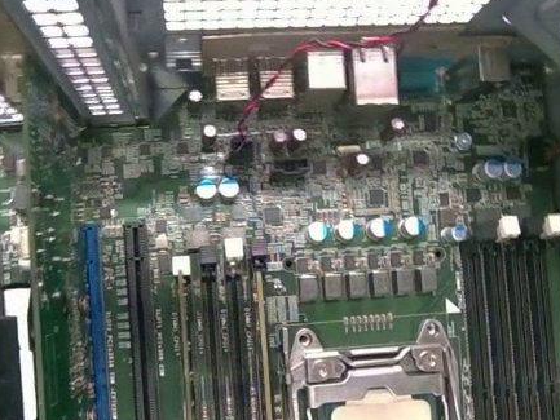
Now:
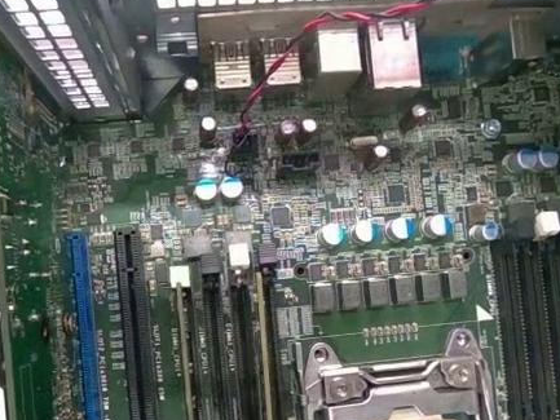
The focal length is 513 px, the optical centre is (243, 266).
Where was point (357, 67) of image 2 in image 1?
[342, 85]
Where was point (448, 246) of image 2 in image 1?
[421, 245]
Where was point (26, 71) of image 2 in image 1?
[54, 84]
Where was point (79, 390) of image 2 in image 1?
[90, 364]
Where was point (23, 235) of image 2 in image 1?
[50, 225]
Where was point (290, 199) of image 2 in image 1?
[281, 200]
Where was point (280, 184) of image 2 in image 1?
[272, 186]
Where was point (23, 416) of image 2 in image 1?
[47, 377]
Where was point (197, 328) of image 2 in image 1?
[195, 313]
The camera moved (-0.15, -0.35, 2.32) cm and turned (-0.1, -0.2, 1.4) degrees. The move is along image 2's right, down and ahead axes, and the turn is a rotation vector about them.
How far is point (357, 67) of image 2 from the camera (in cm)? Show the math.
Same point in image 1: (342, 85)
Lens distortion: small
With the camera's turn undone = (342, 85) rotated by (0.1, 0.2, -1.4) degrees = (339, 81)
Shift in x = 339 - 357 = -18 px
Pixels from centre = 339 - 243 = 96 px
Depth = (focal length * move right - pixels from centre * move ahead) / shift = (513 * (-0.15) - 96 * 2.32) / (-18) = (-76.95 - 222.72) / (-18) = -299.67 / (-18) = 16.6 cm
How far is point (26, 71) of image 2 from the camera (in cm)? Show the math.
Same point in image 1: (54, 84)
Lens distortion: small
With the camera's turn undone = (54, 84) rotated by (0.1, 0.2, -1.4) degrees = (52, 88)
Shift in x = 52 - 26 = 26 px
Pixels from centre = 52 - 243 = -191 px
Depth = (focal length * move right - pixels from centre * move ahead) / shift = (513 * (-0.15) - (-191) * 2.32) / 26 = (-76.95 - (-443.12)) / 26 = 366.17 / 26 = 14.1 cm
